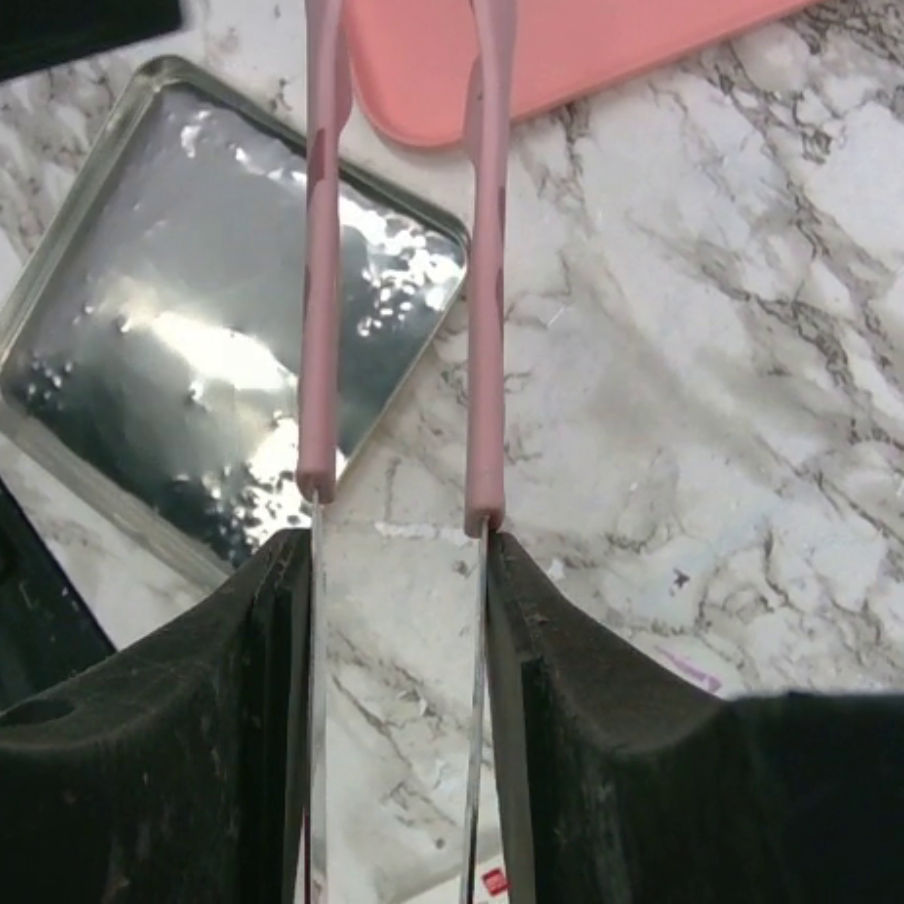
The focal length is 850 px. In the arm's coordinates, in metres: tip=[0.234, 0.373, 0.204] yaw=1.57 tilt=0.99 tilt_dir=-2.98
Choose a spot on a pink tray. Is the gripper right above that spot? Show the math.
Pink tray: at (612, 20)
Going straight down, the gripper lands at: (541, 534)
Offset right in the image ≈ 0.035 m
Offset up in the image ≈ 0.201 m
Image right, in the arm's axes = (cos(yaw), sin(yaw)) = (cos(1.57), sin(1.57)) = (0.001, 1.000)
Image up, in the arm's axes = (-sin(yaw), cos(yaw)) = (-1.000, 0.001)
Move = offset right × image right + offset up × image up = 0.035 × (0.001, 1.000) + 0.201 × (-1.000, 0.001) = (-0.201, 0.035) m
Goal = tip + move = (0.234, 0.373) + (-0.201, 0.035) = (0.033, 0.408) m
Distance to move = √((-0.201)² + 0.035²) = 0.204 m
Lined up (within 0.02 m)? 0.204 ≥ 0.02, so no
